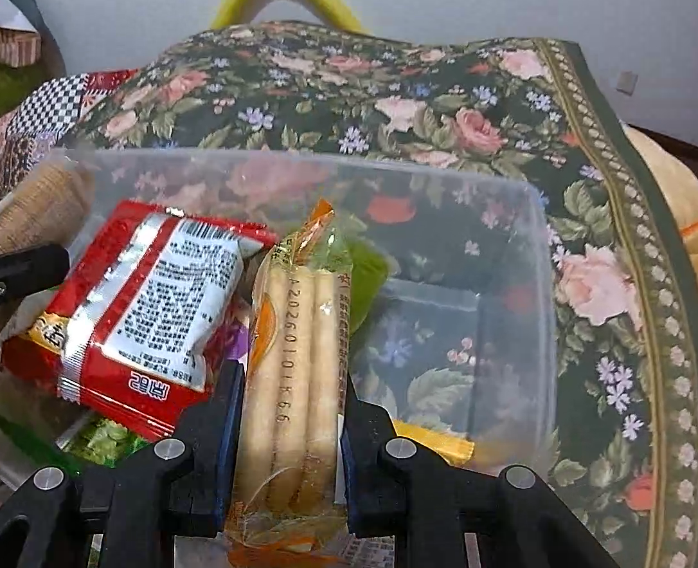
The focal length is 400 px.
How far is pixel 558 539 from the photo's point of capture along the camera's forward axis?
0.052 metres

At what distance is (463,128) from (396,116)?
0.183ft

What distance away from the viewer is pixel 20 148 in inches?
22.89

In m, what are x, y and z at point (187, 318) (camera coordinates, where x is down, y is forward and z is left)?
(0.013, 0.132, 0.057)

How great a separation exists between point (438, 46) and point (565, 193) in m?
0.327

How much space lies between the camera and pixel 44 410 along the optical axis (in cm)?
12.5

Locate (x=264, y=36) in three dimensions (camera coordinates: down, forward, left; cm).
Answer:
(-32.5, 44.2, 9.8)

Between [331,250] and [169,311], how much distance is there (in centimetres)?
6.4

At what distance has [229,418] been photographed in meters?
0.086

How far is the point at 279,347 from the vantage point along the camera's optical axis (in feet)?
0.308

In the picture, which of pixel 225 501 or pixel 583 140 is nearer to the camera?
pixel 225 501

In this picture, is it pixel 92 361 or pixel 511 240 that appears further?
pixel 511 240

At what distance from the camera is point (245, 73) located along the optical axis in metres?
0.328

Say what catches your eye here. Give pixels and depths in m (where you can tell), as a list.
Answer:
- red snack bag [142,308]: 0.129 m
- clear plastic bin [535,211]
- green packet [368,275]: 0.162 m

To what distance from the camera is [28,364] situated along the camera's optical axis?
0.108 m

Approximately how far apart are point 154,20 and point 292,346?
141.7 cm

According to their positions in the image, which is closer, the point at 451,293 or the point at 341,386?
the point at 341,386

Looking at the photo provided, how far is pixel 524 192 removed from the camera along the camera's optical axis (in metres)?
0.140
